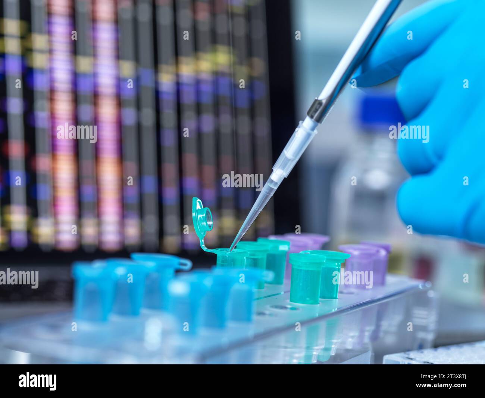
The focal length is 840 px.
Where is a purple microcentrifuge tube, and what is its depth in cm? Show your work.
Position in the image: (311, 238)
Edge pixels: (284, 234), (327, 241)
Apparent span = √((327 − 284)² + (241 − 234)²) = 44 px
Real span ≈ 1.7 cm
Depth = focal length × real span ÷ apparent span = 840 × 1.7 ÷ 44 = 32.5 cm
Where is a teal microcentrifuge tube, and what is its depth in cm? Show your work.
Position in the image: (207, 226)
Edge pixels: (192, 197), (237, 268)
Apparent span = √((237 − 192)² + (268 − 197)²) = 84 px
Real span ≈ 2.9 cm
Depth = focal length × real span ÷ apparent span = 840 × 2.9 ÷ 84 = 29.0 cm
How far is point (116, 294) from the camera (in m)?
0.249
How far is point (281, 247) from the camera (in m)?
0.306
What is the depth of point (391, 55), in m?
0.304
